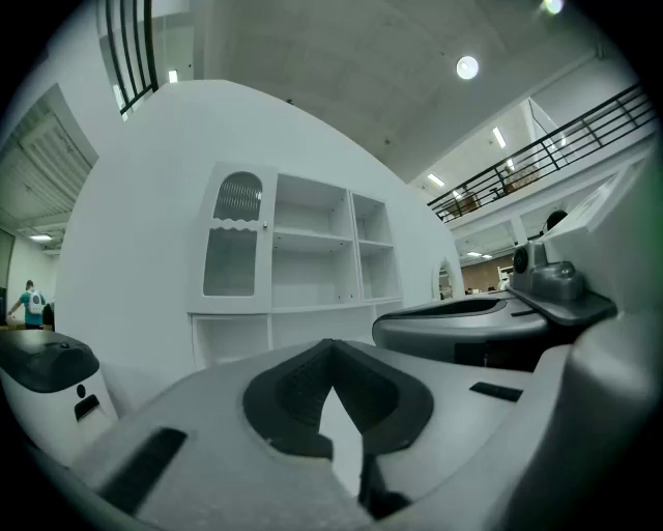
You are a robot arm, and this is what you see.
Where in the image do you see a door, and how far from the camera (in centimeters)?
(233, 250), 52 cm
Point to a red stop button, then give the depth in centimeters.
This photo doesn't show any red stop button.
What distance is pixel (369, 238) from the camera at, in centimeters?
108 cm.
